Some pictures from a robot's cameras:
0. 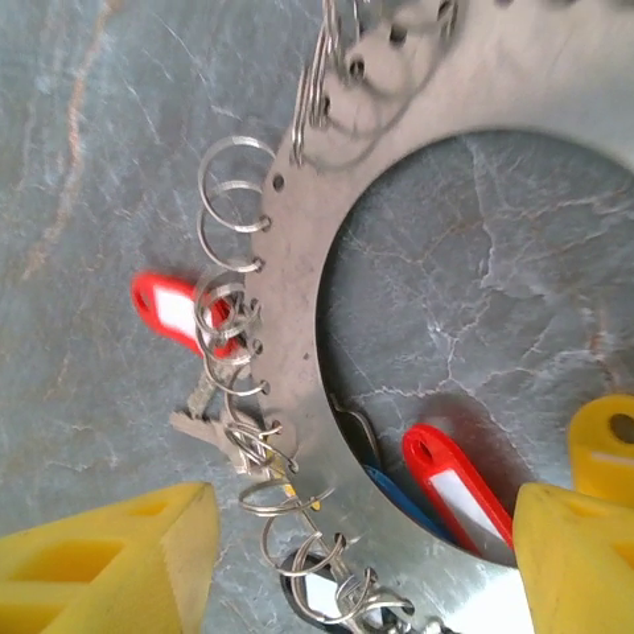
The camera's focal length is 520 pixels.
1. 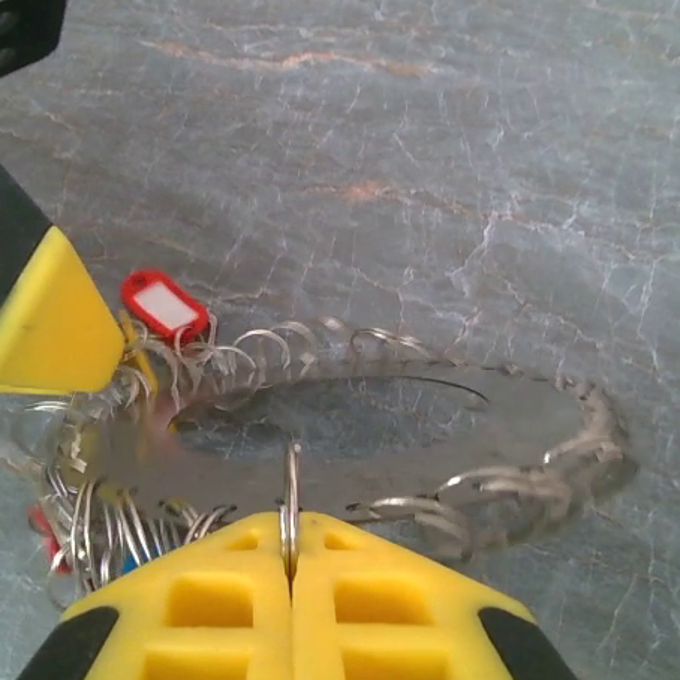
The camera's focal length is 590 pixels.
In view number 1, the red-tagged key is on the left.
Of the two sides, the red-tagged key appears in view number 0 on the right.
